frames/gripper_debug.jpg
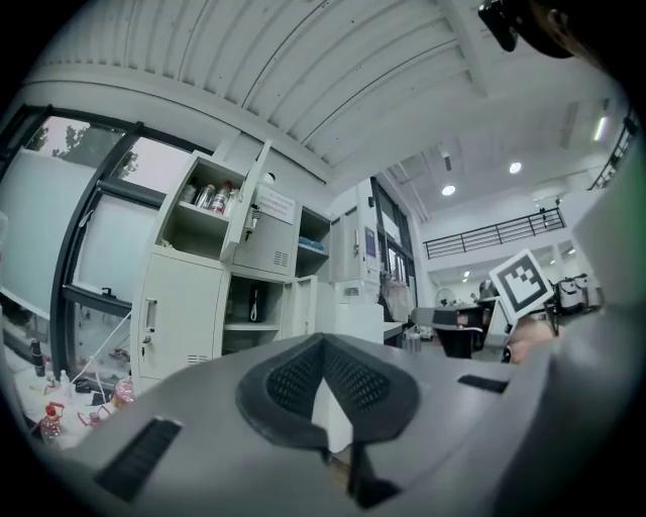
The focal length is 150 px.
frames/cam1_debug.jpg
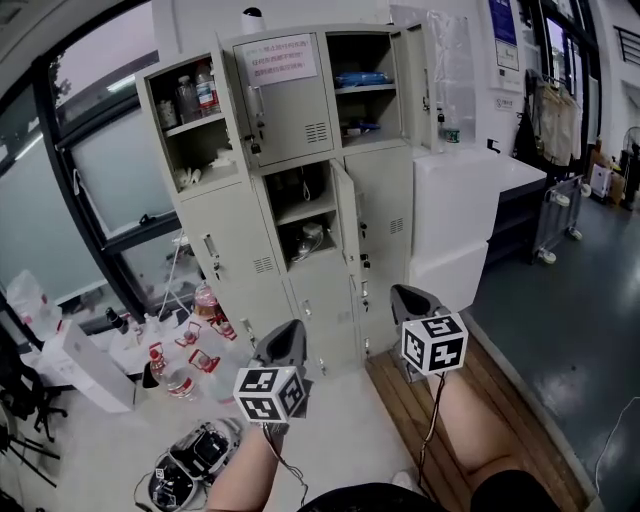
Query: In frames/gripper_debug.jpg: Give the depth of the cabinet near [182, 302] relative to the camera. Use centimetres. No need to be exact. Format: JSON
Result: {"estimate_cm": 40}
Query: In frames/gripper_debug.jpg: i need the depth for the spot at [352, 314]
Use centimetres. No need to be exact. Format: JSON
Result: {"estimate_cm": 91}
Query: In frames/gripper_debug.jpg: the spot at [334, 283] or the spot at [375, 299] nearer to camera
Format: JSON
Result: {"estimate": "spot at [334, 283]"}
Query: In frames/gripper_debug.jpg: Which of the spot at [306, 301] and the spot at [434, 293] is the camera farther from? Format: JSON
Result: {"estimate": "spot at [434, 293]"}
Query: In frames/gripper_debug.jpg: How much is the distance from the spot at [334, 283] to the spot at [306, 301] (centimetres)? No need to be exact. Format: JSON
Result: {"estimate_cm": 41}
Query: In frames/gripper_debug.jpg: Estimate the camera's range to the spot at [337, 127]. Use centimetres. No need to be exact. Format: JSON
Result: {"estimate_cm": 127}
